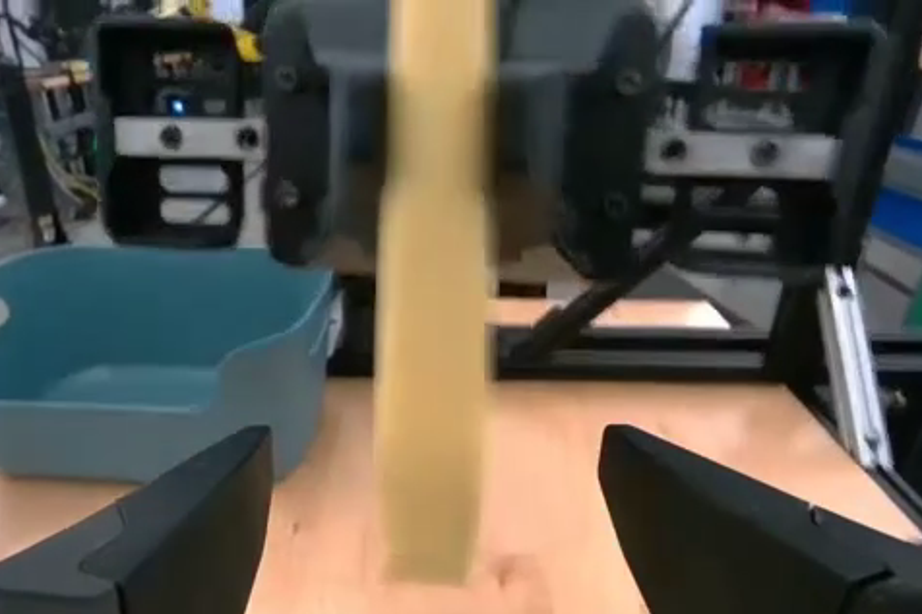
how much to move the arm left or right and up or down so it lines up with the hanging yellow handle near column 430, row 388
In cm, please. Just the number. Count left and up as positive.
(+0.2, +1.6)
